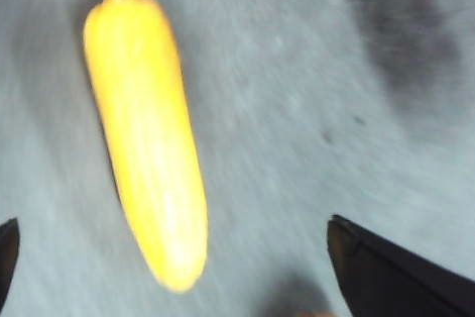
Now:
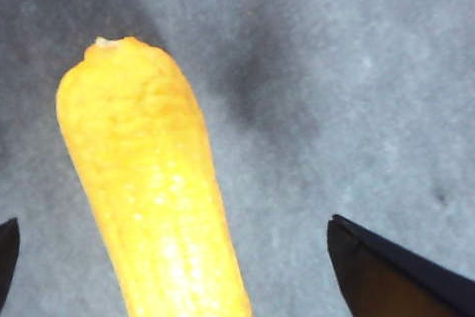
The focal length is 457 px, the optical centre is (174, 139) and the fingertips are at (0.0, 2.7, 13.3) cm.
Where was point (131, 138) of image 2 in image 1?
[136, 58]
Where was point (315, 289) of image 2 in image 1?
[244, 195]
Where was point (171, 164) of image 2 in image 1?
[160, 82]
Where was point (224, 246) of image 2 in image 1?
[190, 149]
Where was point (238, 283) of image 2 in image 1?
[198, 176]
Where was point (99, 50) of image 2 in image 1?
out of view
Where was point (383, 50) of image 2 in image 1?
[289, 34]
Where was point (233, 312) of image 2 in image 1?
[194, 196]
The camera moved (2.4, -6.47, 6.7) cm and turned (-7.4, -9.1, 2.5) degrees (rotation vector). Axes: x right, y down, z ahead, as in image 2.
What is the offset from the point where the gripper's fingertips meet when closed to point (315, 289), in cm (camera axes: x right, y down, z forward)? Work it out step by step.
In image 1: (244, 195)
Lens distortion: small
Without the rotation = (244, 195) rotated by (7.4, 9.1, -2.5) degrees = (321, 132)
Shift in y = 132 - 289 = -157 px
Pixels from centre = 132 - 139 = -7 px
Depth = (focal length · move down - pixels from centre · move ahead) / shift = (457 · (-6.47) - (-7) · 6.7) / (-157) = (-2956.79 - (-46.9)) / (-157) = -2909.89 / (-157) = 18.5 cm
Right of the camera = (x - centre x) · depth / focal length = (315 - 174) · 18.5 / 457 = 5.7 cm
Down from the camera = (y - centre y) · depth / focal length = (289 - 139) · 18.5 / 457 = 6.1 cm
Offset = (right, down, depth) - fingertips = (5.7, 6.1, 18.5) - (0.0, 2.7, 13.3) = (5.7, 3.4, 5.2) cm
Between the fingers? no
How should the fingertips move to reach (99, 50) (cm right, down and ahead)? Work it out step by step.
In image 1: out of view, so can't triangulate
Depth ≈ 12.9 cm
Right of the camera = (x - centre x) · depth / focal length = (99 - 174) · 12.9 / 457 = -2.1 cm
Down from the camera = (y - centre y) · depth / focal length = (50 - 139) · 12.9 / 457 = -2.5 cm
Offset = (right, down, depth) - fingertips = (-2.1, -2.5, 12.9) - (0.0, 2.7, 13.3) = (-2.1, -5.2, -0.4) cm
Between the fingers? no
